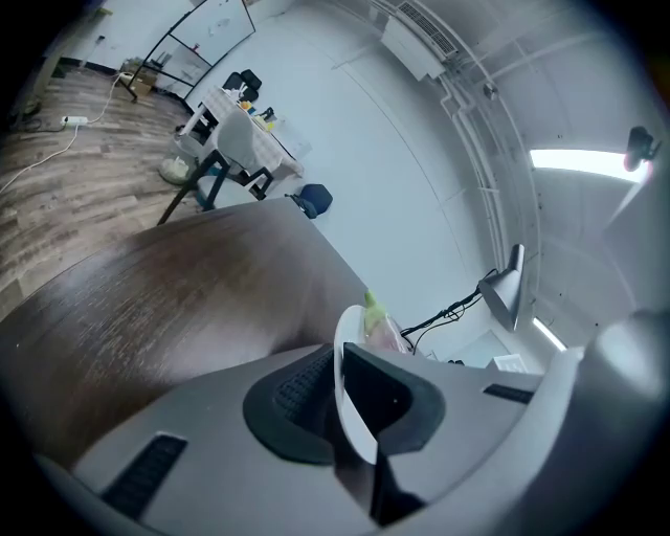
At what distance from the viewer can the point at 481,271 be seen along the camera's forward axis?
2.735 m

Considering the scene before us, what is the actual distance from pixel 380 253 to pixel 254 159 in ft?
6.791

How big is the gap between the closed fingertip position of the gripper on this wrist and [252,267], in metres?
0.126

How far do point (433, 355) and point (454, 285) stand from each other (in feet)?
4.760

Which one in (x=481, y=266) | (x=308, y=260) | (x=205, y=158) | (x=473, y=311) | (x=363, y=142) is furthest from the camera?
(x=473, y=311)

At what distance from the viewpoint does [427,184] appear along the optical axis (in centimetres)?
206.7

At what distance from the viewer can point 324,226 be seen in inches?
88.41

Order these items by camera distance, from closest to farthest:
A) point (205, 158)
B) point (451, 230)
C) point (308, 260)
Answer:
point (308, 260) < point (205, 158) < point (451, 230)

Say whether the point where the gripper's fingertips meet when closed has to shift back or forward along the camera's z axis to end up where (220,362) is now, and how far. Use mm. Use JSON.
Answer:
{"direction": "back", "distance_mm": 29}

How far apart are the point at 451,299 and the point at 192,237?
3.860 m

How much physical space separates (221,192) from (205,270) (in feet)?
2.786

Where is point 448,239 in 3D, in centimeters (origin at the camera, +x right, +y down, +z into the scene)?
(193.4, -48.1, 241.4)

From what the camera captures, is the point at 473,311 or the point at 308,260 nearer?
the point at 308,260

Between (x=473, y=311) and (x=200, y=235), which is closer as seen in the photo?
(x=200, y=235)

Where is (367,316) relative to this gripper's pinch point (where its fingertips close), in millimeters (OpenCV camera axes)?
(28, 5, 68)

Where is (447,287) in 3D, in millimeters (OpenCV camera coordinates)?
(2193, 410, 2781)

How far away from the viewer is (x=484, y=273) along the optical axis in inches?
108.96

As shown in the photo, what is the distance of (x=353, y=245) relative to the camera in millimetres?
2382

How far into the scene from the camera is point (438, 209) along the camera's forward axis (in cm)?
222.0

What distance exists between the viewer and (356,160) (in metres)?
1.918

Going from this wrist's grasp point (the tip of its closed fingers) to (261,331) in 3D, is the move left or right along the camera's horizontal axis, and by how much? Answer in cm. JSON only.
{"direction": "left", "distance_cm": 7.5}

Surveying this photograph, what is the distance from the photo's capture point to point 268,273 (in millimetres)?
182

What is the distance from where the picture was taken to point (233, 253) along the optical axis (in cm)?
15.0

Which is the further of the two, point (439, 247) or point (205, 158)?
point (439, 247)

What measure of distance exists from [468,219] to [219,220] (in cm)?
336.1

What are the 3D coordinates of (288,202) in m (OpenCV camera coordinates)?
(-0.137, -0.180, 0.416)

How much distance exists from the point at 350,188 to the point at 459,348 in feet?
16.395
